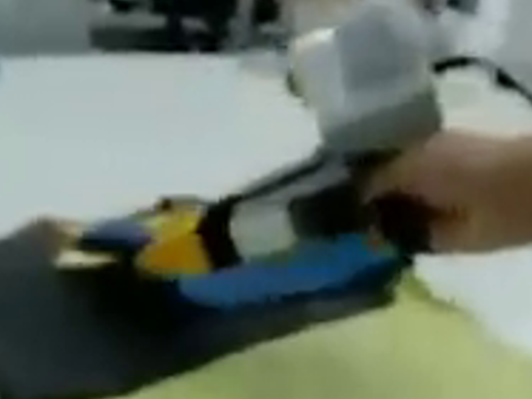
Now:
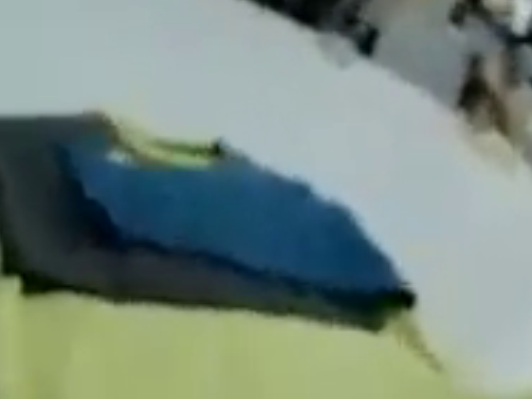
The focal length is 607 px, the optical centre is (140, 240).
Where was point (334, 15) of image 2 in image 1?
[237, 28]
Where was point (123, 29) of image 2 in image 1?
[47, 146]
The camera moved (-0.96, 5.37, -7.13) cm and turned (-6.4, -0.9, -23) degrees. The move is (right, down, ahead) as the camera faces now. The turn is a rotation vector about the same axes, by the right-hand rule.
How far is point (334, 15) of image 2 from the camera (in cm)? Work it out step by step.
Match in image 1: (237, 28)
Lens distortion: too large to triangulate
Estimated depth ≈ 262.1 cm
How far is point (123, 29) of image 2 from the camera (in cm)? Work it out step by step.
Match in image 1: (47, 146)
Lens distortion: too large to triangulate
Estimated depth ≈ 72.5 cm
